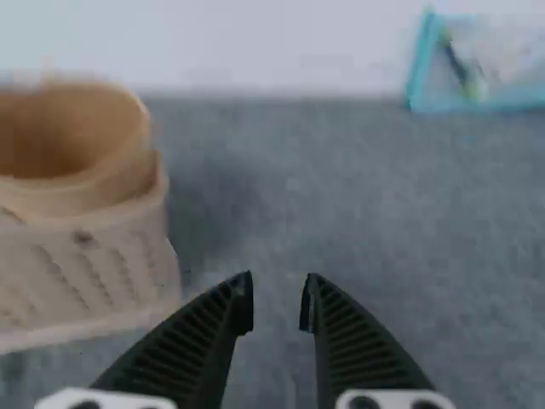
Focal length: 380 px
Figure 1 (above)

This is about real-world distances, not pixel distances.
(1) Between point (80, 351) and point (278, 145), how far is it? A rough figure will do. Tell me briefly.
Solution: I'd say 25 centimeters.
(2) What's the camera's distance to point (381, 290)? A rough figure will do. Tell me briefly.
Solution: 33 centimeters.
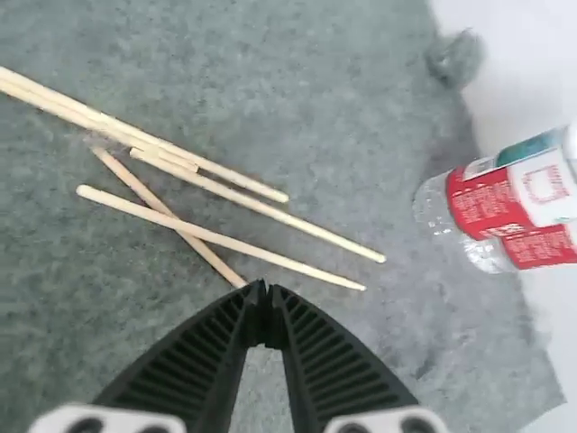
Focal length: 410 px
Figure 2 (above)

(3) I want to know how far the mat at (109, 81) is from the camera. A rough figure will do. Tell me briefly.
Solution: Roughly 23 centimeters.
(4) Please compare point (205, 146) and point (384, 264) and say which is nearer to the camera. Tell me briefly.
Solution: Point (205, 146), by the look of it.
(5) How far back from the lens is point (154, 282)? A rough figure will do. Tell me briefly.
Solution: About 22 centimeters from the camera.
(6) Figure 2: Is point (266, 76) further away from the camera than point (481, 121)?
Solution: no
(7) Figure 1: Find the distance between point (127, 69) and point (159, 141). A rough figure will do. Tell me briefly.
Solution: About 14 centimeters, straight-line.
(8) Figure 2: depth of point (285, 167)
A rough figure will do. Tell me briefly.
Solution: It's about 28 centimeters away.
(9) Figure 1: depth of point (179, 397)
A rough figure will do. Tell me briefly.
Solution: Maybe 8 centimeters.
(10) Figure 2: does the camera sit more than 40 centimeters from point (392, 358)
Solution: no
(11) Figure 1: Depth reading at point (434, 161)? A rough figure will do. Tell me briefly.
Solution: Roughly 42 centimeters.
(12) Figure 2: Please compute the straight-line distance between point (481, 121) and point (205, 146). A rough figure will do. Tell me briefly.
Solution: My estimate is 32 centimeters.
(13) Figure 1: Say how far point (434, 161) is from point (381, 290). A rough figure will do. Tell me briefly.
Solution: My estimate is 17 centimeters.
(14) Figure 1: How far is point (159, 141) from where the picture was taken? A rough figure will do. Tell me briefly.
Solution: Close to 39 centimeters.
